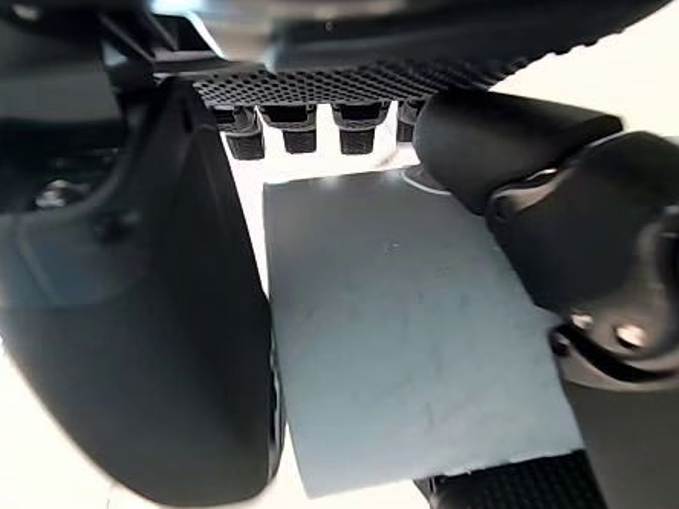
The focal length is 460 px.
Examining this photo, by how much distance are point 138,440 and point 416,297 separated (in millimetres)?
59

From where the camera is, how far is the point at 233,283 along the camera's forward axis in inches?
2.69

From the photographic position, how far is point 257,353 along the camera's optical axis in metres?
0.076

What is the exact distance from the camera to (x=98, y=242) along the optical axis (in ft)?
0.152

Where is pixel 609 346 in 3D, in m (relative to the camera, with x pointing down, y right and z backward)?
(0.015, 0.043, -0.076)

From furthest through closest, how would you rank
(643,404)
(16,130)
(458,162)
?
(458,162) > (643,404) > (16,130)

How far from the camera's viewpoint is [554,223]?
77 mm

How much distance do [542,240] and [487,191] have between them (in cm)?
1.6

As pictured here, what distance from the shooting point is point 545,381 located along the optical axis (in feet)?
0.326

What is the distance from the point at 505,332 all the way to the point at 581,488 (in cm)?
4.6

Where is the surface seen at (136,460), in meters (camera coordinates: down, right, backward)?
(0.029, -0.029, -0.066)

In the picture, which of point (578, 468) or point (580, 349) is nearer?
point (580, 349)

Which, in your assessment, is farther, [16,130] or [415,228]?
[415,228]

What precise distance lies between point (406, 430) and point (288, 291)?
0.039 meters

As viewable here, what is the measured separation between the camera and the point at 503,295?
9.9 centimetres

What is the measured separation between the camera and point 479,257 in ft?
0.332

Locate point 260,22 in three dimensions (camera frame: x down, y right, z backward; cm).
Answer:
(-2.7, -0.9, -5.1)

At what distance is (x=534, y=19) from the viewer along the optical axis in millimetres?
54

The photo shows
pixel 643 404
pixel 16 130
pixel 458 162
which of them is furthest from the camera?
pixel 458 162

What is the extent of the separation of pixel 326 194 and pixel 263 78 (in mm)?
39

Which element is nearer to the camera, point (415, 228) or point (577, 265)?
point (577, 265)

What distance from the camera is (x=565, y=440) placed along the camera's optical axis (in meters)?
0.104
